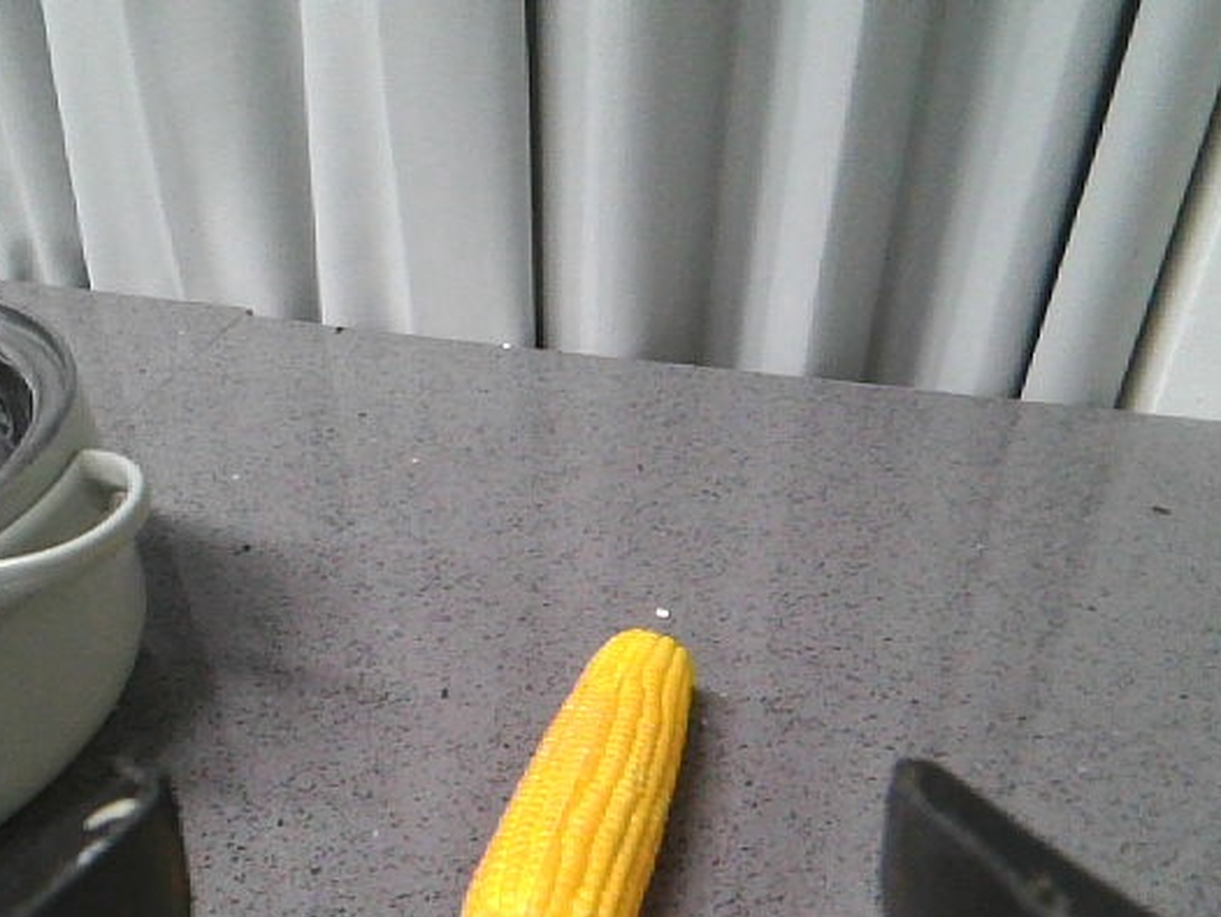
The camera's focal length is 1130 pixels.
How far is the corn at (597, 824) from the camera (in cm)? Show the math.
Actual span ≈ 5.1 cm
Edges: (513, 793), (661, 848)
Apparent span = √((661 - 513)² + (848 - 793)²) = 158 px
Distance = focal length · actual span / apparent span = 1130 · 5.1 / 158 = 36.5 cm
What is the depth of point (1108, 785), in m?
0.43
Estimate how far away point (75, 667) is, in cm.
40.1
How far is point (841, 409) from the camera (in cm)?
66.3
